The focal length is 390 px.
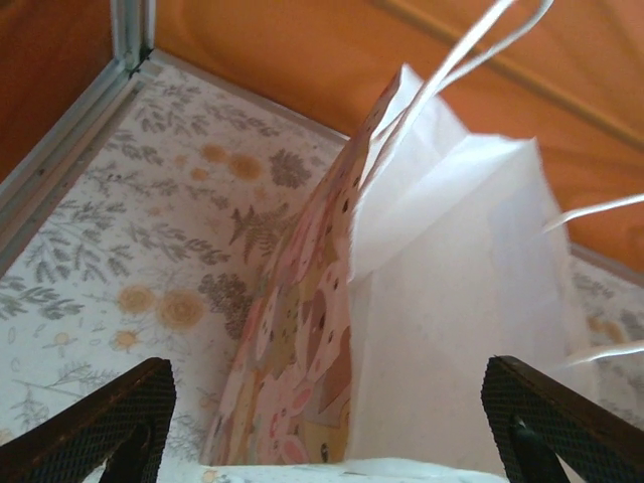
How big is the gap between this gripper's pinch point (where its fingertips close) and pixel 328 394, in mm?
41

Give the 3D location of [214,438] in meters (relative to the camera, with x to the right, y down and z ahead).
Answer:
(-0.084, 0.154, 0.303)

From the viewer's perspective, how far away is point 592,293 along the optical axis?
632 mm

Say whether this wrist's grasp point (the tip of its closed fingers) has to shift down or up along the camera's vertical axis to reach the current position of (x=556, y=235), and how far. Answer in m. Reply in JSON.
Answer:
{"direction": "up", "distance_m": 0.035}

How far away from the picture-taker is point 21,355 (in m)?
0.31

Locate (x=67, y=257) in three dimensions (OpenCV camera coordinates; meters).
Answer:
(-0.235, 0.015, 0.359)

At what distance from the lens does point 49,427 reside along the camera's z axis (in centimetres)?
6.1

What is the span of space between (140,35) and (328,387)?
0.56 metres

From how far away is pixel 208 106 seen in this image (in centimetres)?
50.8

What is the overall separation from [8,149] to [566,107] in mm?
657

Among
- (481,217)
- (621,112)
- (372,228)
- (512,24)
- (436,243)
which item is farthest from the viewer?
(621,112)

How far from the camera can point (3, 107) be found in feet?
1.19

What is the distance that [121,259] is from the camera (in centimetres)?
37.6

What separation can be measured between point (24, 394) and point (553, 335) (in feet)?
1.21

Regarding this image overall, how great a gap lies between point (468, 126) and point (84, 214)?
49.9cm

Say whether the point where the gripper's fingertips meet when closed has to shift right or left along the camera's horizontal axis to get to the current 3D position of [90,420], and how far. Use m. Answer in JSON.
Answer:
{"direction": "left", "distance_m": 0.040}

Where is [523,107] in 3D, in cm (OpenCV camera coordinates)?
(27.0, -17.9, 52.4)

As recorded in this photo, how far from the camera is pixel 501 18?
1.448 feet

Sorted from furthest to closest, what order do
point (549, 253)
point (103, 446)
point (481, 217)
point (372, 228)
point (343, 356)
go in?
1. point (372, 228)
2. point (481, 217)
3. point (549, 253)
4. point (343, 356)
5. point (103, 446)

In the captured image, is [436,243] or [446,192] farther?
[436,243]

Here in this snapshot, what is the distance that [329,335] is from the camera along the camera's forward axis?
143 mm

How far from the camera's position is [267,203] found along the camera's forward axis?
1.549 ft

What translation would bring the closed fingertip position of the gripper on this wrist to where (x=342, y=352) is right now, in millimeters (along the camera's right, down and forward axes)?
(5, 4, 35)

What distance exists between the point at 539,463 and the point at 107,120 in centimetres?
51.8

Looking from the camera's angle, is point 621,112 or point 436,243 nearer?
point 436,243

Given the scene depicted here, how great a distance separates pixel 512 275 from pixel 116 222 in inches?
14.13

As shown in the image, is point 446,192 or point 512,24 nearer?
point 446,192
